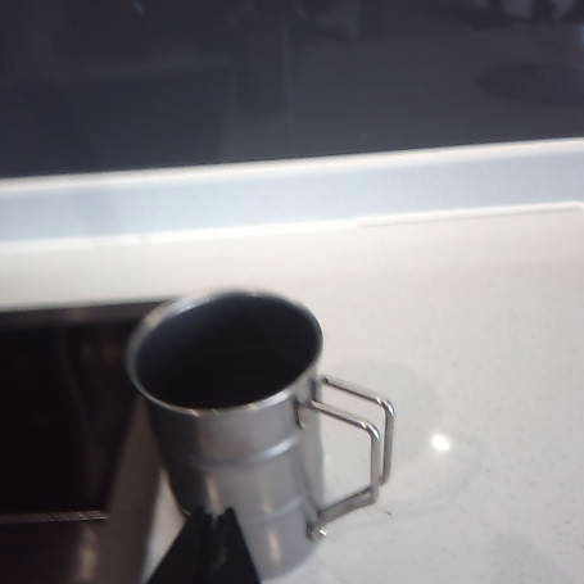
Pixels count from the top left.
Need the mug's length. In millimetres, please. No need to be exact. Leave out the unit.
126

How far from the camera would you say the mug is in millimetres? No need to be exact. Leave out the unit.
264

